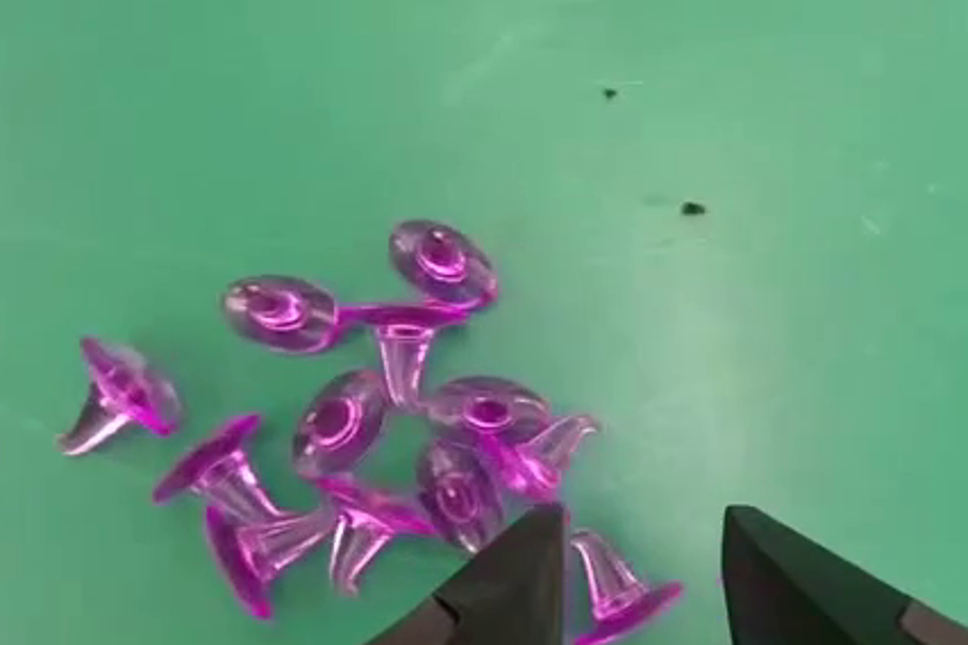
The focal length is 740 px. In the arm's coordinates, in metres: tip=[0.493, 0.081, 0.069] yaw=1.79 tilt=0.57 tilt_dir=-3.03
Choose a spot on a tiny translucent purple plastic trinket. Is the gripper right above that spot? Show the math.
Tiny translucent purple plastic trinket: at (128, 396)
Going straight down, the gripper lands at: (611, 546)
Gap right in the picture ≈ -0.094 m
Gap up in the picture ≈ 0.027 m
Picture right, in the arm's axes = (cos(yaw), sin(yaw)) = (cos(1.79), sin(1.79)) = (-0.217, 0.976)
Picture up, in the arm's axes = (-sin(yaw), cos(yaw)) = (-0.976, -0.217)
Move = gap right × picture right + gap up × picture up = -0.094 × (-0.217, 0.976) + 0.027 × (-0.976, -0.217) = (-0.006, -0.098) m
Target = tip + move = (0.493, 0.081) + (-0.006, -0.098) = (0.487, -0.017) m
Length of the move = √((-0.006)² + (-0.098)²) = 0.098 m
Lined up (within 0.02 m)? 0.098 ≥ 0.02, so no
